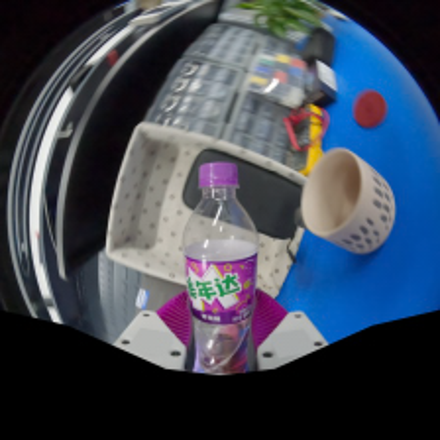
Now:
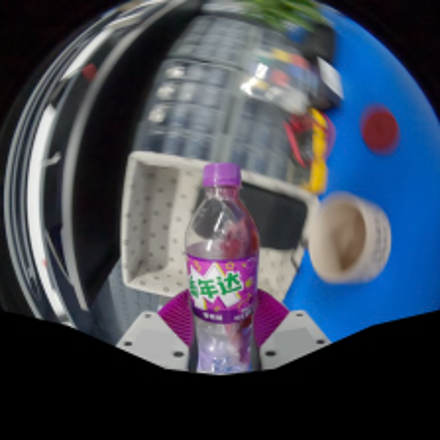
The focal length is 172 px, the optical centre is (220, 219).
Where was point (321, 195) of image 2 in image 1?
hidden
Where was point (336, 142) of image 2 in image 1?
[332, 130]
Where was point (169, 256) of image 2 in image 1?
[158, 236]
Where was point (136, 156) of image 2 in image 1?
[141, 126]
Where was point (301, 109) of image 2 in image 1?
[299, 102]
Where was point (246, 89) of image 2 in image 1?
[249, 86]
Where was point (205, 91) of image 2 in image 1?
[211, 86]
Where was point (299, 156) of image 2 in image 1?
[296, 143]
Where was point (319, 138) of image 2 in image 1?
[315, 124]
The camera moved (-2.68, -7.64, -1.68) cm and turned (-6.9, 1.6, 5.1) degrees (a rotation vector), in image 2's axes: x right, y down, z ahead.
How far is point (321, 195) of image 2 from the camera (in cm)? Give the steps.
In image 1: hidden, so can't triangulate
Estimated depth ≈ 29.8 cm
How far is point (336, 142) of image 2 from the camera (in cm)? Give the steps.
In image 1: (332, 130)
Lens distortion: too large to triangulate
Estimated depth ≈ 25.2 cm
